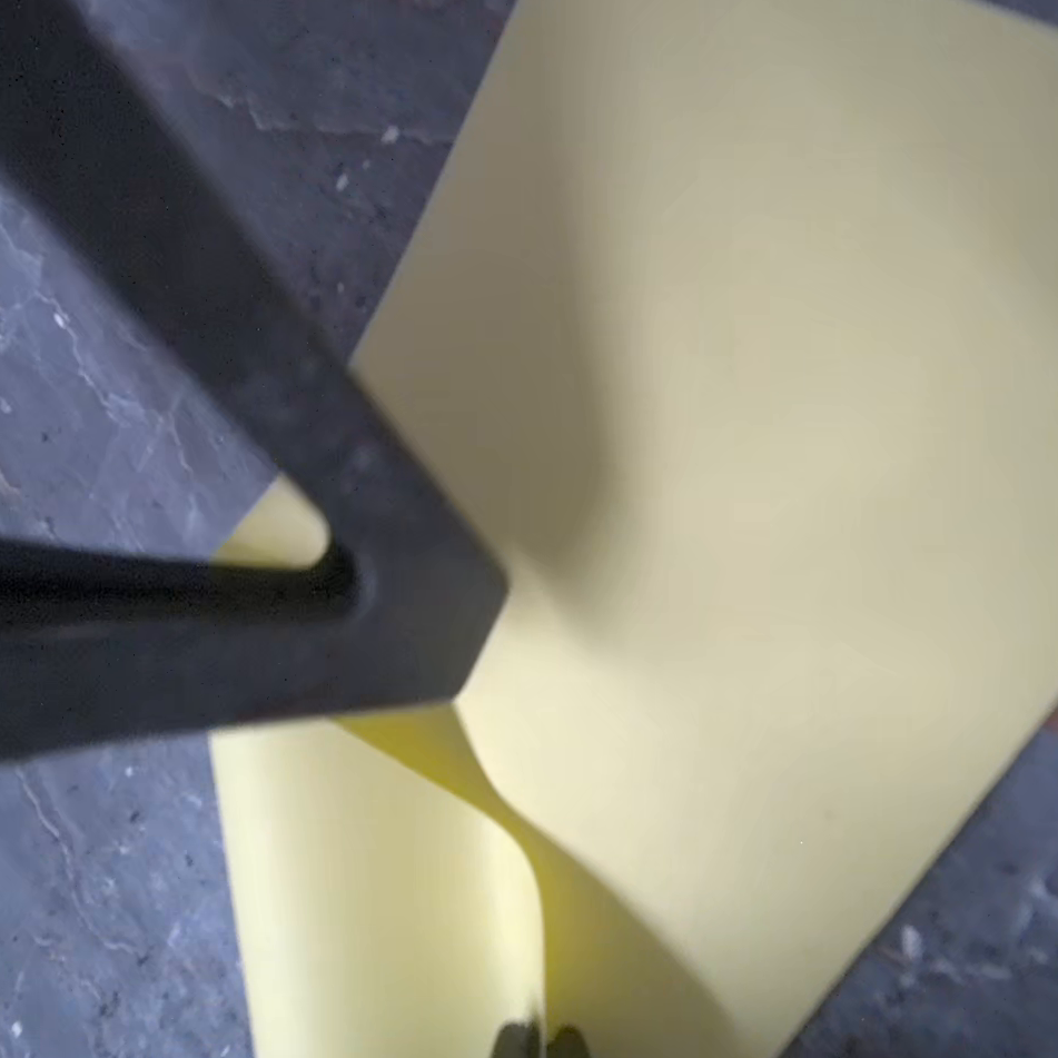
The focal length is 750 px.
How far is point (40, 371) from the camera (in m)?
0.135
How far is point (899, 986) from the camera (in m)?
0.084
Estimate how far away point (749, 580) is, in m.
0.089
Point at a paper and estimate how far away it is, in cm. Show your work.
Pixel: (862, 309)
Edge pixels: (253, 1024), (1038, 28)
Span in the image = √((1038 − 253)² + (1024 − 28)²) = 1268 px
Actual span ≈ 15.6 cm
Depth = focal length × actual span ÷ span in the image = 750 × 15.6 ÷ 1268 = 9.2 cm
